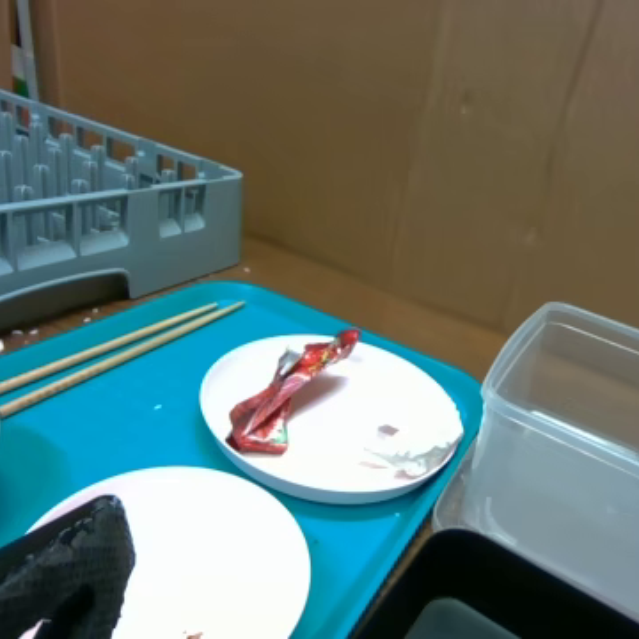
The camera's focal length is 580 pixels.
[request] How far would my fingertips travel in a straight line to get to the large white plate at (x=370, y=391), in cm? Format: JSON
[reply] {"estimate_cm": 37.1}
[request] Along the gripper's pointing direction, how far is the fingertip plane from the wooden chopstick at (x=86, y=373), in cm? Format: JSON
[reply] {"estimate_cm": 28.1}
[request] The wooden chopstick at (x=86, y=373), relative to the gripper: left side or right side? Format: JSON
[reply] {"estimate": "left"}
